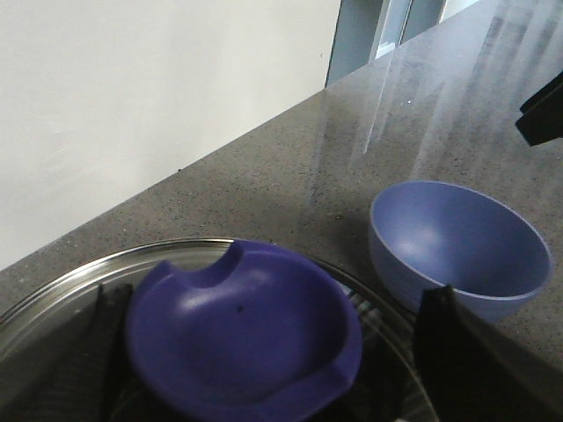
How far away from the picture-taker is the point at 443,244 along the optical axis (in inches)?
16.57

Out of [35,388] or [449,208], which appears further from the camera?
[449,208]

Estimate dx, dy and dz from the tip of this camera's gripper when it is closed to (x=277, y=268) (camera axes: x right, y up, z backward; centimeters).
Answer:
(-0.1, 1.0, -1.8)

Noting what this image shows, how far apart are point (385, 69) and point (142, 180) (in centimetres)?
60.0

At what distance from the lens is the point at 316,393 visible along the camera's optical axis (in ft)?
0.347

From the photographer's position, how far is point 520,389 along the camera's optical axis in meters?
0.071

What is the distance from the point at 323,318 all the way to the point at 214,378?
0.034 meters

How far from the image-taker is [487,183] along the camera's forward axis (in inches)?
22.39

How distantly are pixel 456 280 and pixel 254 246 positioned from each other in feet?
1.040

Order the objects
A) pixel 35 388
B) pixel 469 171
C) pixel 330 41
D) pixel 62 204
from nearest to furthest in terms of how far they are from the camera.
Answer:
pixel 35 388, pixel 62 204, pixel 469 171, pixel 330 41

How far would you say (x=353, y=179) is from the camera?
0.534 m

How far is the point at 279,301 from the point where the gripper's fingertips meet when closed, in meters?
0.011

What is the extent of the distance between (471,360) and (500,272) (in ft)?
1.146

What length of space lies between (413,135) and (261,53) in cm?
26.1

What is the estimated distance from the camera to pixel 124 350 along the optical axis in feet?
0.330

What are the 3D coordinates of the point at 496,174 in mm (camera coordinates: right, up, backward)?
(289, 26, -588)

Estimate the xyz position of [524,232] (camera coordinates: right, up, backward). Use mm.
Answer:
(215, -35, -388)

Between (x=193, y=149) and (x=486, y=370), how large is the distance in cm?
46.5

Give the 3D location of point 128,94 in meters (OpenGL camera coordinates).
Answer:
(-0.140, 0.091, -0.399)

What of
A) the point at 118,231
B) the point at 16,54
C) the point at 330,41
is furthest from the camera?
the point at 330,41

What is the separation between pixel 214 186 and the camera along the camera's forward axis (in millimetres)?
483

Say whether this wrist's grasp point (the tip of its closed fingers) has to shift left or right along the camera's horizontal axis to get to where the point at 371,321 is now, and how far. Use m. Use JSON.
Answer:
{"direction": "right", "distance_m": 0.037}

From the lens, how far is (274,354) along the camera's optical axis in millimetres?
115

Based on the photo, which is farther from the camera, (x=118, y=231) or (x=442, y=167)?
(x=442, y=167)

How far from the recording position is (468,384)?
88 millimetres

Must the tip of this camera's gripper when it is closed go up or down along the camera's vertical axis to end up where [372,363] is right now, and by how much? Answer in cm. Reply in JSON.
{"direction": "down", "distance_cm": 3.0}
